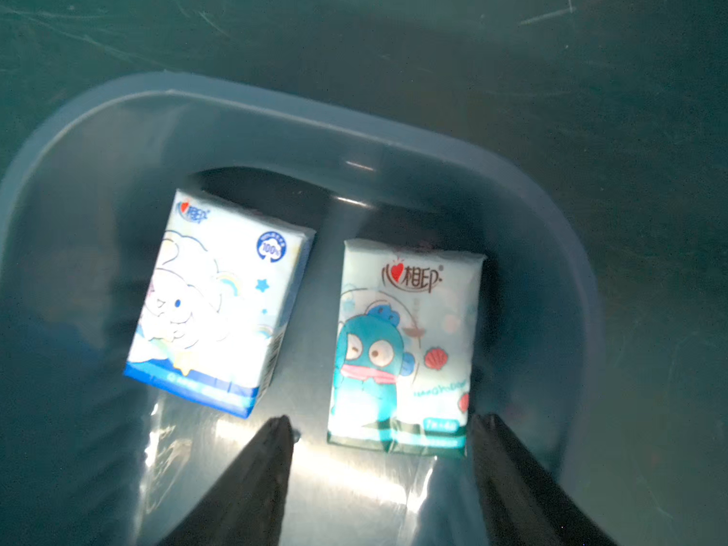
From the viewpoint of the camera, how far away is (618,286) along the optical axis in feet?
0.47

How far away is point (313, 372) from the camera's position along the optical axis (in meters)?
0.15

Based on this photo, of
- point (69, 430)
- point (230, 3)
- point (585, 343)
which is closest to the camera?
point (585, 343)

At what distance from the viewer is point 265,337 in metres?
0.12

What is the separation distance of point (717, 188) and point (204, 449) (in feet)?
0.85

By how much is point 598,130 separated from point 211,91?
0.507 feet

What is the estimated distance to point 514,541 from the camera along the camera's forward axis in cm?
7.8

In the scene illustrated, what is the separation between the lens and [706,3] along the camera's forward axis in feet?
0.43

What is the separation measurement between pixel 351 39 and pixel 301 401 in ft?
0.51

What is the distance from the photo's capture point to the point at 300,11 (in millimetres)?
141

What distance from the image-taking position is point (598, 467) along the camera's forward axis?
0.498ft

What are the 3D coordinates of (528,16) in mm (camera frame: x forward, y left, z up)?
(135, -73, 106)

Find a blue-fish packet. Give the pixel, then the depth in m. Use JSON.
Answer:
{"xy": [405, 348], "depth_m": 0.118}

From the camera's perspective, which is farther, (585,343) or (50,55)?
(50,55)

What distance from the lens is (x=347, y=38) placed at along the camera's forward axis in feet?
0.46

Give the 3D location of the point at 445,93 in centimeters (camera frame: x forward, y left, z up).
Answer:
(14.0, -3.7, 7.5)

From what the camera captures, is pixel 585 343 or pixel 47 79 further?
pixel 47 79

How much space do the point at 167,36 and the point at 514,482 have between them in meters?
0.20

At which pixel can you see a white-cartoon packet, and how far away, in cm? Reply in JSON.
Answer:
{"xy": [217, 303], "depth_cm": 12.2}
